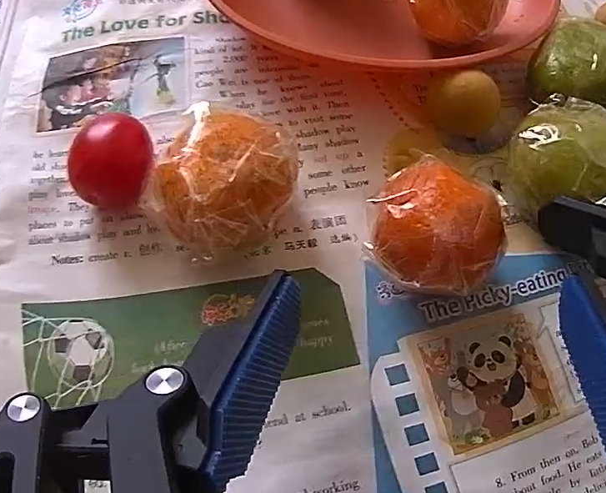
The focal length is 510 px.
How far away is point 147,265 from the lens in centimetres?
15.7

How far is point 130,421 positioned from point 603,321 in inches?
3.49

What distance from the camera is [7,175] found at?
163 mm

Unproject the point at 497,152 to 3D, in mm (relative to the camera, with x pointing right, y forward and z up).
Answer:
(71, 178, 34)

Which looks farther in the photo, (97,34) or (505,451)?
(97,34)

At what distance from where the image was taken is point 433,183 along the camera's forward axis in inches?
5.23

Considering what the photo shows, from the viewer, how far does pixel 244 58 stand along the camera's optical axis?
18.6 centimetres

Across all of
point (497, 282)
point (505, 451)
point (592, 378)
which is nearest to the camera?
point (592, 378)

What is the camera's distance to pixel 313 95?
0.594 ft

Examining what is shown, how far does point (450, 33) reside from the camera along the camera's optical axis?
171mm

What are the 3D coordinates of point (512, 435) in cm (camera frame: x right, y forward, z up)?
(6.0, 14.1, -6.0)

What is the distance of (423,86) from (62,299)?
150 millimetres

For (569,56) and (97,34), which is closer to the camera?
(569,56)

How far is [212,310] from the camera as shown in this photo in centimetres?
15.3

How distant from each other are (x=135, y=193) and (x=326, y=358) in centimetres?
7.5

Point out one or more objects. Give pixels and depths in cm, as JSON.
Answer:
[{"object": "red tomato", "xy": [112, 160], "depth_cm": 14.5}]

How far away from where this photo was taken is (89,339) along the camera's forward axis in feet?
0.484
